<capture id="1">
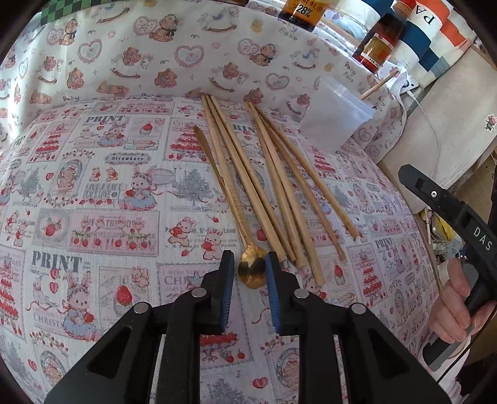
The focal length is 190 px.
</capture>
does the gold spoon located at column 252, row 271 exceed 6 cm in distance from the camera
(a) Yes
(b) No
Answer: a
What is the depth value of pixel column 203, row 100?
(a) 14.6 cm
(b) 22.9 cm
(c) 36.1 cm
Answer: b
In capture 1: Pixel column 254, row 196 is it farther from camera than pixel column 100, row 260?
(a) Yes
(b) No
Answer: a
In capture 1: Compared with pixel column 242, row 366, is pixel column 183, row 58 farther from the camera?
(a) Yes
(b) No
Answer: a
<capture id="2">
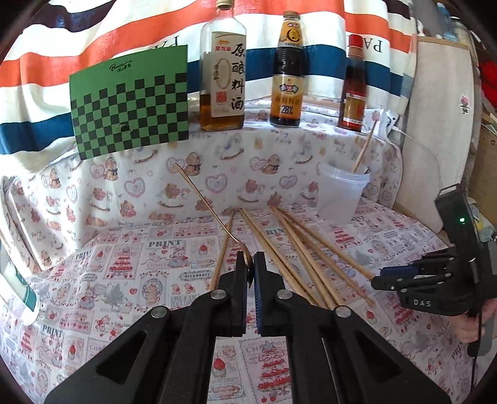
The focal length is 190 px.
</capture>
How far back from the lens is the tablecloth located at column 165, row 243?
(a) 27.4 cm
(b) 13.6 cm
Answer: a
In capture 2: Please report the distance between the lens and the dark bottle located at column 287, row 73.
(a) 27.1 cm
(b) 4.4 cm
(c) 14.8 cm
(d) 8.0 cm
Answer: a
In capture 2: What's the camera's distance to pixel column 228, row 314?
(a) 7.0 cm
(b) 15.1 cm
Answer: a
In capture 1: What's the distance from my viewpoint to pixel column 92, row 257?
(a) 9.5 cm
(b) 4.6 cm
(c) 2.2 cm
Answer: a
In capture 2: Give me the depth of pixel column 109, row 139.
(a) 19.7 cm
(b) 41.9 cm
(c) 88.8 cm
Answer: a
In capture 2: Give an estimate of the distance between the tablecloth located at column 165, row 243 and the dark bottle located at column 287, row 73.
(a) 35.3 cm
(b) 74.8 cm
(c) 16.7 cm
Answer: a
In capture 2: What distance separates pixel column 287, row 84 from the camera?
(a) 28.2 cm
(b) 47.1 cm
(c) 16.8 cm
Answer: a
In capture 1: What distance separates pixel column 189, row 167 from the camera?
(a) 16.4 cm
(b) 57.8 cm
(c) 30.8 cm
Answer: a
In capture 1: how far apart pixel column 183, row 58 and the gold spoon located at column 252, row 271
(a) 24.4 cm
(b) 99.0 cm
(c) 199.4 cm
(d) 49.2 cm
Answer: a
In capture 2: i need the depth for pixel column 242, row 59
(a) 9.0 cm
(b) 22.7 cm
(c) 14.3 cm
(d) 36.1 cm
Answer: b
